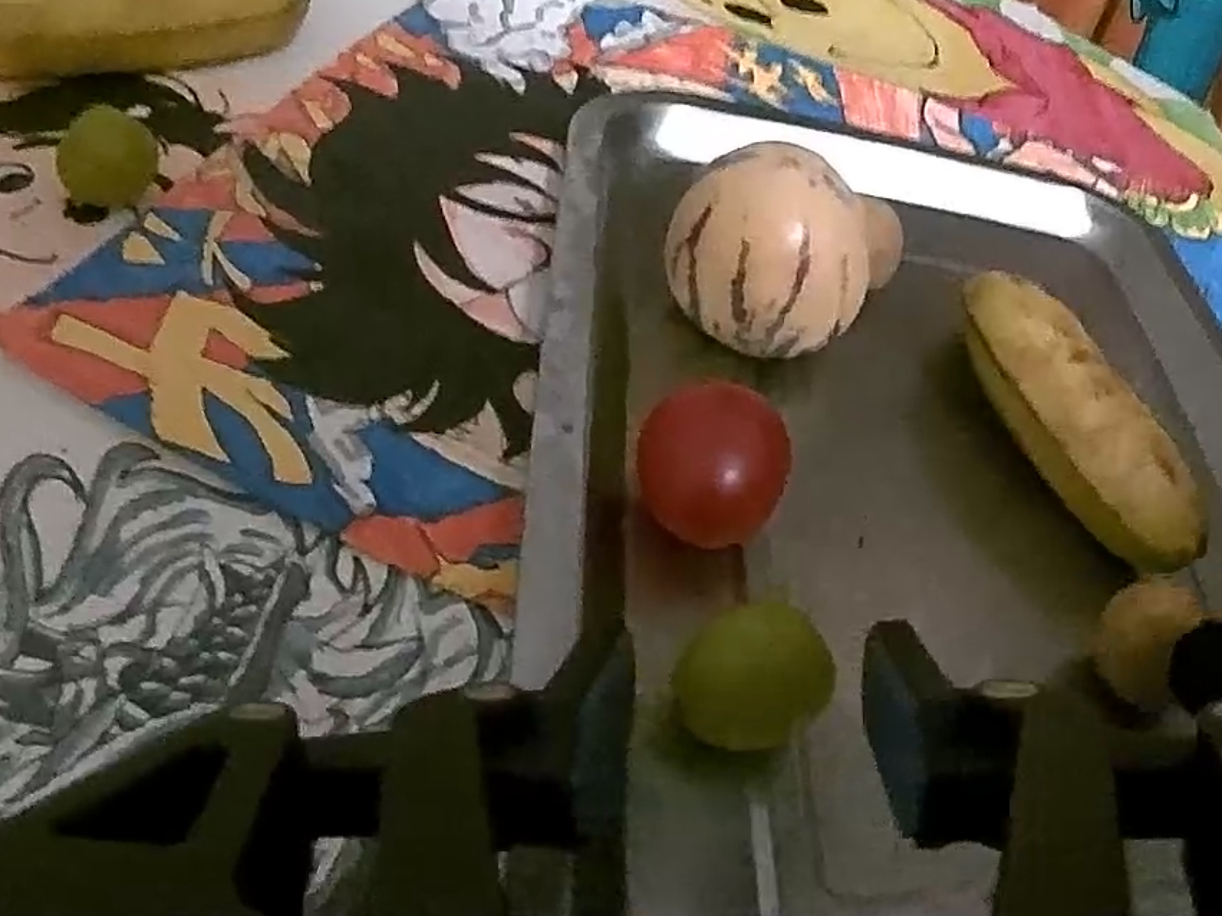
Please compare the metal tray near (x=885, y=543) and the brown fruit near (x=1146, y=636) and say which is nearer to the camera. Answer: the brown fruit
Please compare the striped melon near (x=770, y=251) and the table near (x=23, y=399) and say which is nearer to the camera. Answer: the table
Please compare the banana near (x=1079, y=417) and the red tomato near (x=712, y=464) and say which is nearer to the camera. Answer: the red tomato
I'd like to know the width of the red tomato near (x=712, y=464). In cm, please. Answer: 3.0 centimetres
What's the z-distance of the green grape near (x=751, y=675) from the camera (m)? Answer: 0.164 metres
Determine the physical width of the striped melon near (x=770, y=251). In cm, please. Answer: 4.9 centimetres
